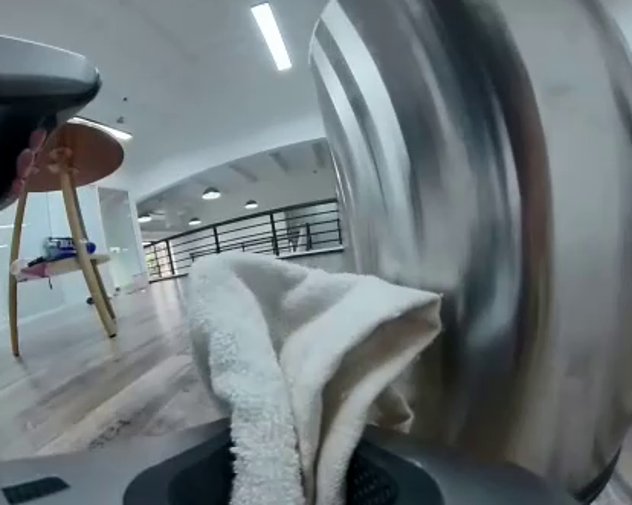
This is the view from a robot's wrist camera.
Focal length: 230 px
[request] Looking at this photo, what's the depth of pixel x=139, y=409? A rough figure will do.
[reply] About 0.2 m from the camera.
[request] Less than 9 m between the lens and pixel x=197, y=139? (yes/no)
[reply] Yes
[request] How far off is pixel x=180, y=182 from whoever took this picture? A rough figure will do.
[reply] About 4.6 m.
[request] What's the range from the camera to pixel x=104, y=203? A rough figure will do.
[reply] The depth is 4.4 m.
[request] Tell me whether pixel x=119, y=113 is closer to the camera than pixel x=124, y=211. (yes/no)
[reply] Yes
[request] How distant is pixel x=217, y=99 from pixel x=119, y=113? A rough figure will do.
[reply] approx 2.0 m
